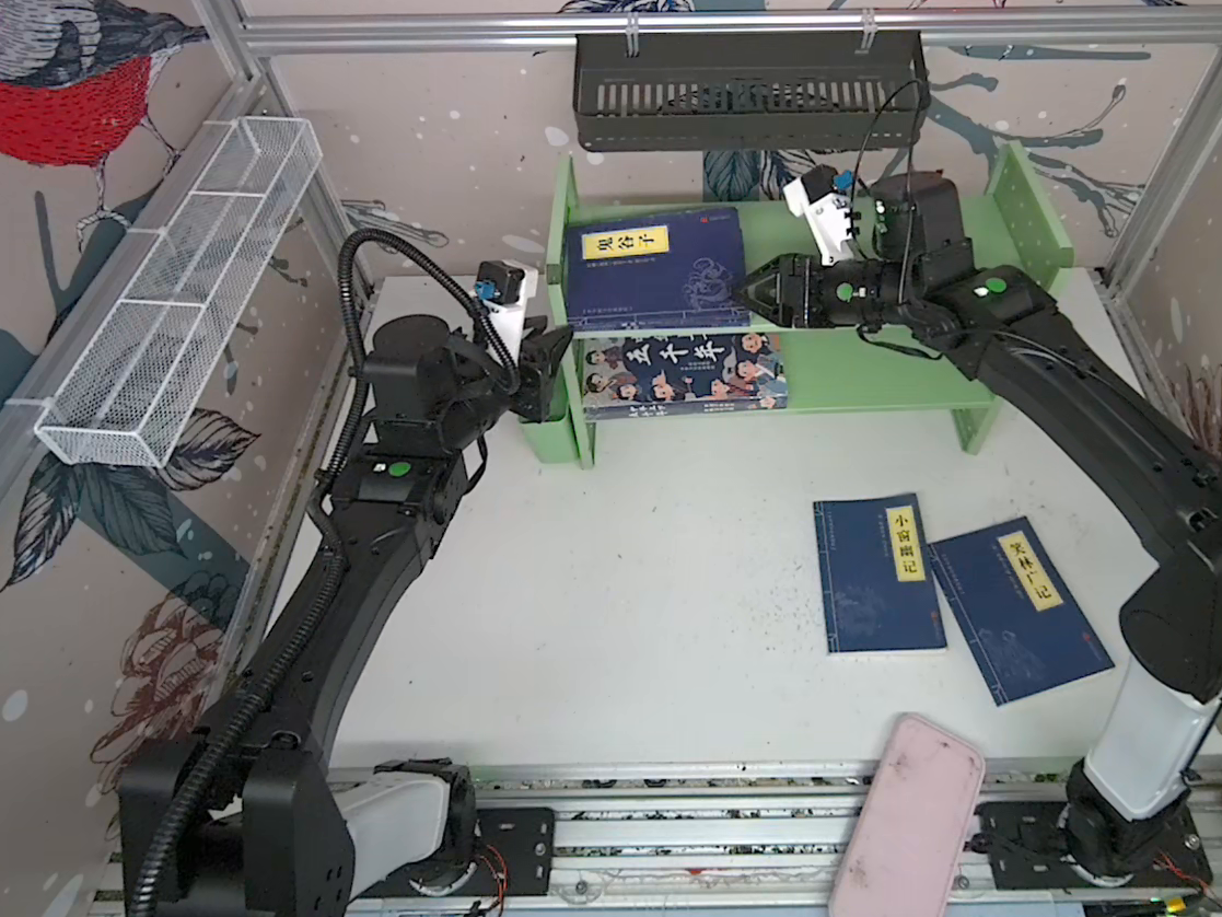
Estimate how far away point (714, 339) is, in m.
0.953
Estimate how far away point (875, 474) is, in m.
0.997
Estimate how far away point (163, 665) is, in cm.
82.7
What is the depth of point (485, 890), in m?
0.719
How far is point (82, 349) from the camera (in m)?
0.678
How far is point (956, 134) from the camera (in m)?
1.085
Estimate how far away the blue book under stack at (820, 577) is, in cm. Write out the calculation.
Actual size ≈ 17.9 cm
Endpoints: (811, 501), (828, 653)
Size in the image = √((828 − 811)² + (653 − 501)²) = 153 px
Focal length ≈ 800 px
Depth = focal length × actual size ÷ size in the image = 800 × 17.9 ÷ 153 = 93.6 cm
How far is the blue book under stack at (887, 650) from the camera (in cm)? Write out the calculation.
Actual size ≈ 12.7 cm
Endpoints: (828, 653), (946, 647)
Size in the image = √((946 − 828)² + (653 − 647)²) = 118 px
Depth = focal length × actual size ÷ size in the image = 800 × 12.7 ÷ 118 = 86.1 cm
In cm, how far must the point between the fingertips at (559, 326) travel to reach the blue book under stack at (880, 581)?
46.7
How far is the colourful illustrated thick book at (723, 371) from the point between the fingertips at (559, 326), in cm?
22.0
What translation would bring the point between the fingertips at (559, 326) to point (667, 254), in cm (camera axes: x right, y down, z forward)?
10.7, -7.7, 3.8
